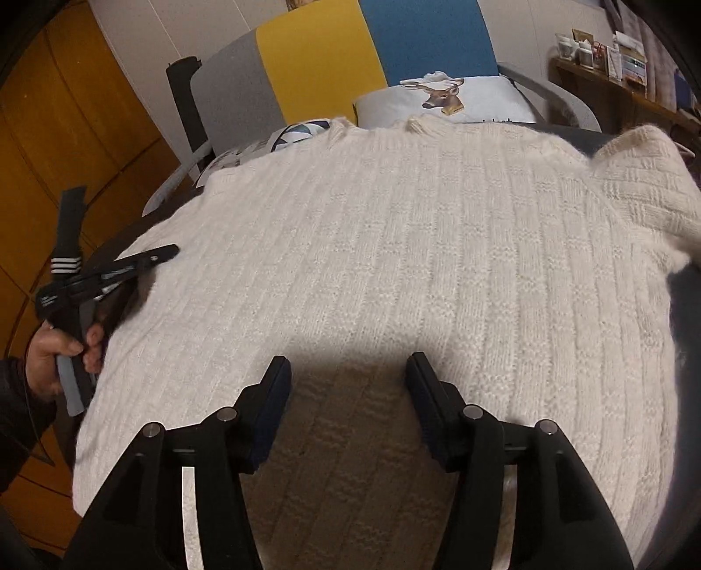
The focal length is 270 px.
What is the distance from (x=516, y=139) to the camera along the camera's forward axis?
18.3 centimetres

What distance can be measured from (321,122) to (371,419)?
2.889ft

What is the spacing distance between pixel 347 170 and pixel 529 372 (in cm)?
21.8

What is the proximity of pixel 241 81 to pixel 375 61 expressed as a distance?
0.503m

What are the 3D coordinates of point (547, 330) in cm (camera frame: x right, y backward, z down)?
(9.5, -9.9, 1.9)

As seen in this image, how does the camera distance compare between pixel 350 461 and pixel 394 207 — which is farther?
pixel 394 207

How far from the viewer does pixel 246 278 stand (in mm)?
186

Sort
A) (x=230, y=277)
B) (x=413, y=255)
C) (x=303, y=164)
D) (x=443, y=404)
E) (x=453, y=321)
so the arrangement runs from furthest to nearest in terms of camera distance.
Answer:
(x=303, y=164)
(x=230, y=277)
(x=413, y=255)
(x=453, y=321)
(x=443, y=404)

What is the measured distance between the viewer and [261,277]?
0.181m

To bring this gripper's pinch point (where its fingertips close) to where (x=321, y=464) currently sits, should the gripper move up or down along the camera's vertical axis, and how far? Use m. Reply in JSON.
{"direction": "down", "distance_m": 0.039}

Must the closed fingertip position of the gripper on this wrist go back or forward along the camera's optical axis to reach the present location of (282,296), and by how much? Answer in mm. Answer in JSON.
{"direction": "forward", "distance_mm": 35}

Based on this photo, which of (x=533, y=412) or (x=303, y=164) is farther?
(x=303, y=164)

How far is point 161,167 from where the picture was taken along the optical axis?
1.187 metres

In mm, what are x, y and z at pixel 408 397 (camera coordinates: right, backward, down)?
(27, -107, 46)

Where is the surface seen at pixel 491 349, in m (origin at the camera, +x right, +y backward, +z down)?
(0.065, -0.106, 0.026)

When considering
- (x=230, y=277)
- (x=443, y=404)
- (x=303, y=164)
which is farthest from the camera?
(x=303, y=164)

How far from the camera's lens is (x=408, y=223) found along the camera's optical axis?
169 mm

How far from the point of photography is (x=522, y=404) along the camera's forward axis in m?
0.086

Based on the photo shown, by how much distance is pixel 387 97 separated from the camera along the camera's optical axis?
602 mm

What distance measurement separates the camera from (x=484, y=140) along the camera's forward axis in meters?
0.198

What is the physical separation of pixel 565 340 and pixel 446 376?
0.061 m

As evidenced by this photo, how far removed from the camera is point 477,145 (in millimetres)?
198

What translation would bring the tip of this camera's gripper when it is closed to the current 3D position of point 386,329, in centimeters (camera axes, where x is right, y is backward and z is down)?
(1.9, -0.1, -1.8)

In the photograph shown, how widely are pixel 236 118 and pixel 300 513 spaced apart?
1.155 meters

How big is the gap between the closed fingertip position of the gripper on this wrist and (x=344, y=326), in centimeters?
2.0

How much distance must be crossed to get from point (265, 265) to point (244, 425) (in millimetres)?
133

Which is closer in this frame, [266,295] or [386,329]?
[386,329]
